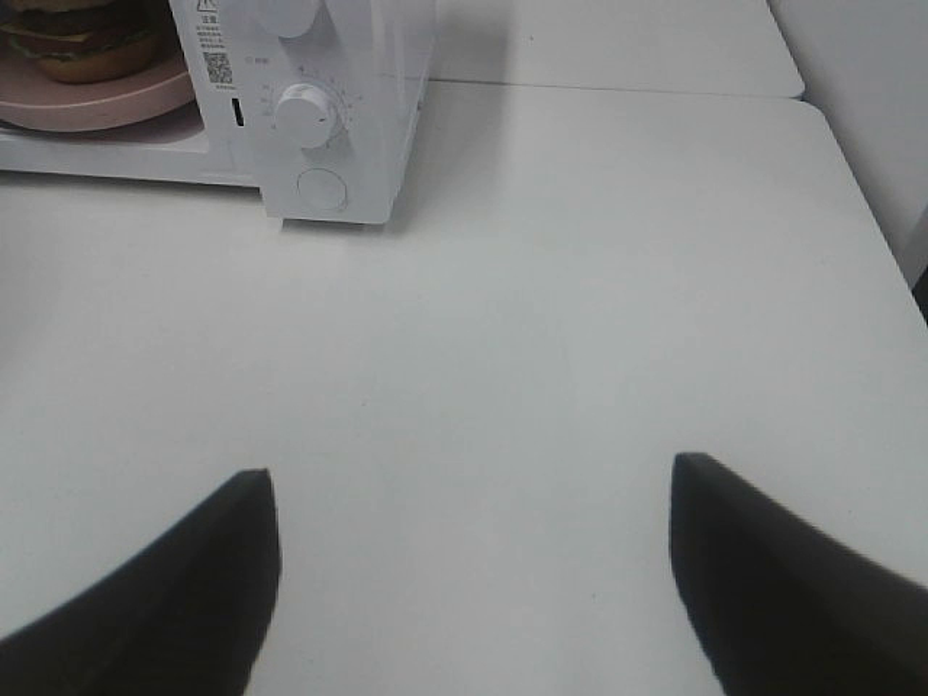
Should a planner that only sees the right half of the picture be able to grasp the round button near (324, 189)?
Answer: no
Which way should the timer knob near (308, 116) slide to reach the farther side edge of the photo, left or right?
Answer: right
